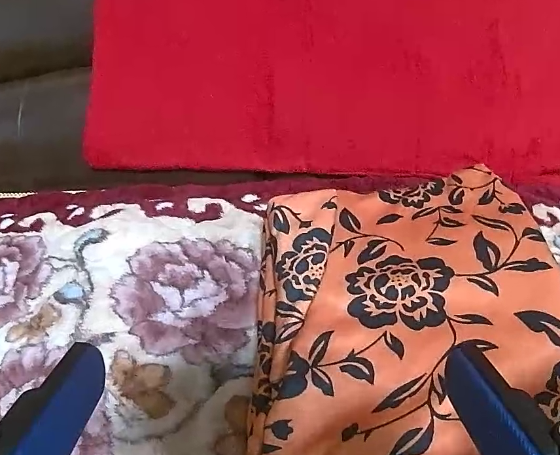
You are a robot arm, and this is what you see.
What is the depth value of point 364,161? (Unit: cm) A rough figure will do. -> 52
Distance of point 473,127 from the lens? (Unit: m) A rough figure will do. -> 0.52
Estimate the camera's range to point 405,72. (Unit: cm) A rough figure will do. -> 50
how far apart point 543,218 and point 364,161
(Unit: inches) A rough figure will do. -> 10
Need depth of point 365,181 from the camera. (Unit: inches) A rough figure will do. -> 20
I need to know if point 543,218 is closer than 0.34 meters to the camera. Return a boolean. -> false
